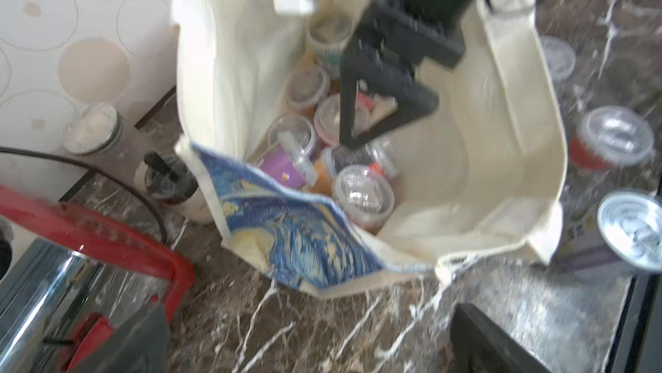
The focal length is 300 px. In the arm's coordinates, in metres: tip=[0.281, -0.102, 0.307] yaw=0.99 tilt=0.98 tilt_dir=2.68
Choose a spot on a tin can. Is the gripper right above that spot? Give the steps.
Tin can: pixel (633, 235)
Going straight down, the gripper lands at: (352, 322)
Error right in the image ≈ 0.281 m
Error up in the image ≈ 0.069 m
Image right, in the arm's axes = (cos(yaw), sin(yaw)) = (cos(0.99), sin(0.99)) = (0.549, 0.836)
Image up, in the arm's axes = (-sin(yaw), cos(yaw)) = (-0.836, 0.549)
Move = error right · image right + error up · image up = 0.281 · (0.549, 0.836) + 0.069 · (-0.836, 0.549) = (0.097, 0.273) m
Goal = tip + move = (0.281, -0.102) + (0.097, 0.273) = (0.378, 0.171) m
Distance to move = √(0.097² + 0.273²) = 0.290 m
Lined up (within 0.02 m)? 0.290 ≥ 0.02, so no
